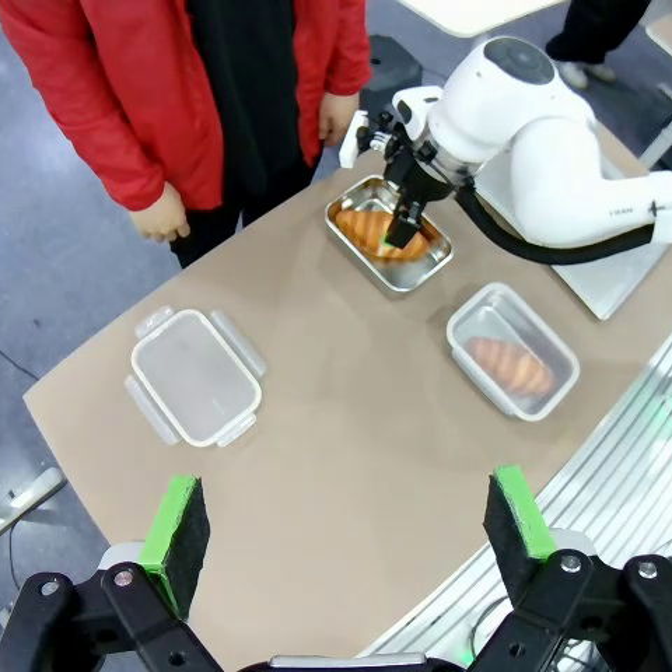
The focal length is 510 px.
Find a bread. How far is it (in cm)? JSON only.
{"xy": [364, 227], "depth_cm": 75.9}
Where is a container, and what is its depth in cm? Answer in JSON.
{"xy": [494, 314], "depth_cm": 76.4}
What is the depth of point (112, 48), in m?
0.435
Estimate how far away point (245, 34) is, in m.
0.515
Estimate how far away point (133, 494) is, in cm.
64.6
